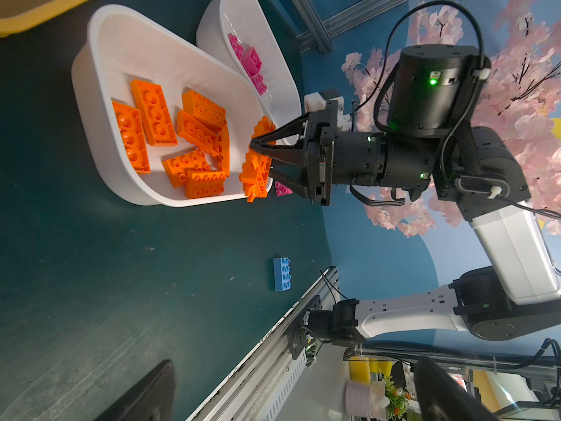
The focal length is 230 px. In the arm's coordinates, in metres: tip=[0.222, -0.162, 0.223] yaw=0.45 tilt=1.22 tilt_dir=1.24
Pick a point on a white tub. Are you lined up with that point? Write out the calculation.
White tub: pixel (130, 50)
Where the gripper would land if lowered straight down: (57, 336)
Gap right in the image ≈ -0.003 m
Gap up in the image ≈ 0.250 m
Image right, in the arm's axes = (cos(yaw), sin(yaw)) = (cos(0.45), sin(0.45)) = (0.900, 0.435)
Image up, in the arm's axes = (-sin(yaw), cos(yaw)) = (-0.435, 0.900)
Move = gap right × image right + gap up × image up = -0.003 × (0.900, 0.435) + 0.250 × (-0.435, 0.900) = (-0.111, 0.224) m
Target = tip + move = (0.222, -0.162) + (-0.111, 0.224) = (0.111, 0.062) m
Length of the move = √((-0.111)² + 0.224²) = 0.250 m
Lined up (within 0.02 m)? 0.250 ≥ 0.02, so no
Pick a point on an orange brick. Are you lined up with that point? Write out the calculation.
Orange brick: pixel (207, 111)
Where the gripper would land if lowered straight down: (57, 336)
Gap right in the image ≈ 0.096 m
Gap up in the image ≈ 0.259 m
Image right, in the arm's axes = (cos(yaw), sin(yaw)) = (cos(0.45), sin(0.45)) = (0.900, 0.435)
Image up, in the arm's axes = (-sin(yaw), cos(yaw)) = (-0.435, 0.900)
Move = gap right × image right + gap up × image up = 0.096 × (0.900, 0.435) + 0.259 × (-0.435, 0.900) = (-0.026, 0.275) m
Target = tip + move = (0.222, -0.162) + (-0.026, 0.275) = (0.196, 0.113) m
Length of the move = √((-0.026)² + 0.275²) = 0.276 m
Lined up (within 0.02 m)? 0.276 ≥ 0.02, so no
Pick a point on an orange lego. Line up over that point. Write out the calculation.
Orange lego: pixel (149, 97)
Where the gripper would land if lowered straight down: (57, 336)
Gap right in the image ≈ 0.029 m
Gap up in the image ≈ 0.232 m
Image right, in the arm's axes = (cos(yaw), sin(yaw)) = (cos(0.45), sin(0.45)) = (0.900, 0.435)
Image up, in the arm's axes = (-sin(yaw), cos(yaw)) = (-0.435, 0.900)
Move = gap right × image right + gap up × image up = 0.029 × (0.900, 0.435) + 0.232 × (-0.435, 0.900) = (-0.075, 0.221) m
Target = tip + move = (0.222, -0.162) + (-0.075, 0.221) = (0.147, 0.059) m
Length of the move = √((-0.075)² + 0.221²) = 0.233 m
Lined up before the move (within 0.02 m)? 0.233 ≥ 0.02, so no
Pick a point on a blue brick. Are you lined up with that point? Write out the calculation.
Blue brick: pixel (282, 262)
Where the gripper would land if lowered straight down: (57, 336)
Gap right in the image ≈ 0.327 m
Gap up in the image ≈ 0.094 m
Image right, in the arm's axes = (cos(yaw), sin(yaw)) = (cos(0.45), sin(0.45)) = (0.900, 0.435)
Image up, in the arm's axes = (-sin(yaw), cos(yaw)) = (-0.435, 0.900)
Move = gap right × image right + gap up × image up = 0.327 × (0.900, 0.435) + 0.094 × (-0.435, 0.900) = (0.253, 0.227) m
Target = tip + move = (0.222, -0.162) + (0.253, 0.227) = (0.475, 0.065) m
Length of the move = √(0.253² + 0.227²) = 0.340 m
Lined up (within 0.02 m)? 0.340 ≥ 0.02, so no
